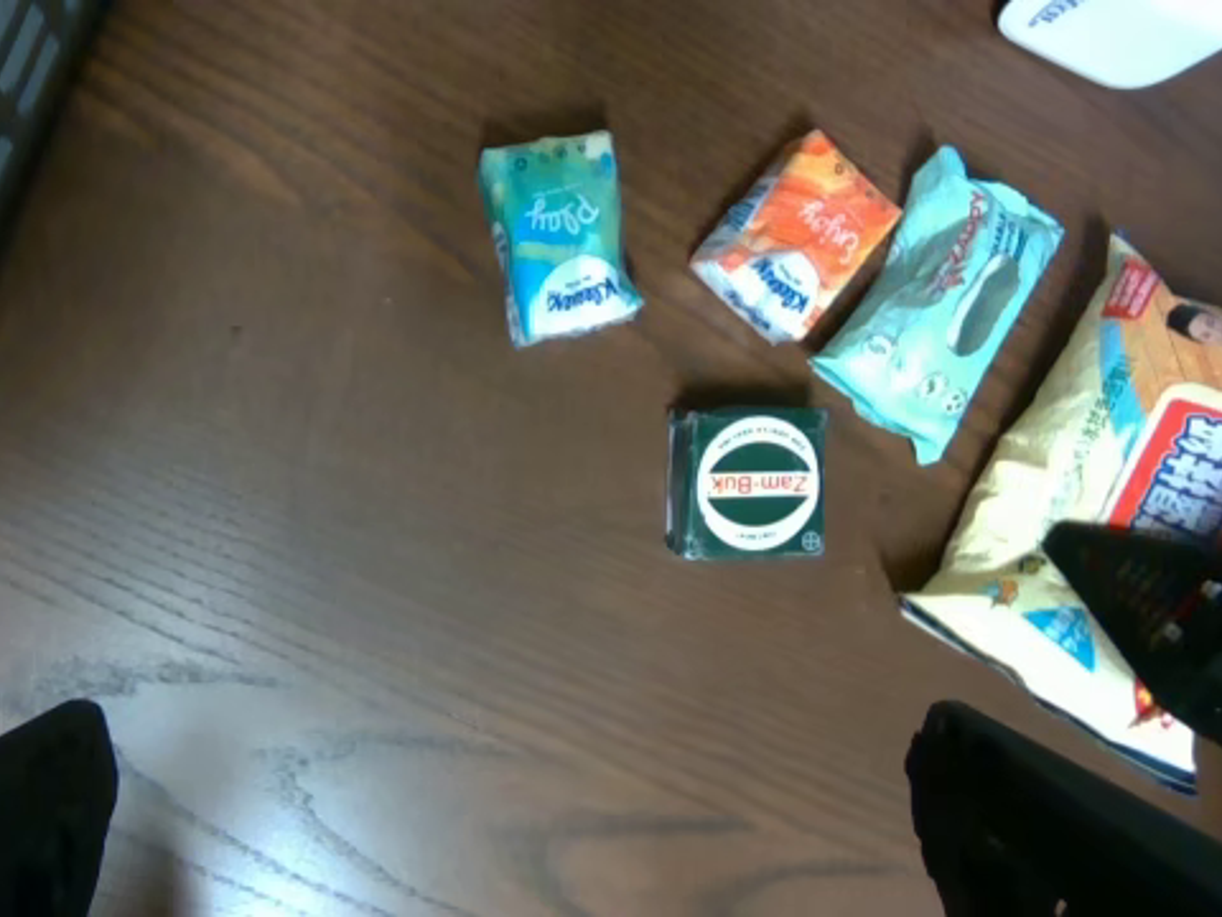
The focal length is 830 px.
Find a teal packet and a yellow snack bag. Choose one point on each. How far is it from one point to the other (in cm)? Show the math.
Teal packet: at (910, 355), depth ≈ 34.0 cm
Yellow snack bag: at (1157, 436), depth ≈ 34.8 cm
Offset across the image ≈ 11.5 cm
Depth offset = 34.8 − 34.0 = 0.8 cm
Total distance = √(offset across the image² + depth offset²) = √(11.5² + 0.8²) = 11.5 cm
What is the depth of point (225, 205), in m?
0.32
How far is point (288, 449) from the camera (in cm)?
33.2
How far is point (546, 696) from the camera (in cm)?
35.8
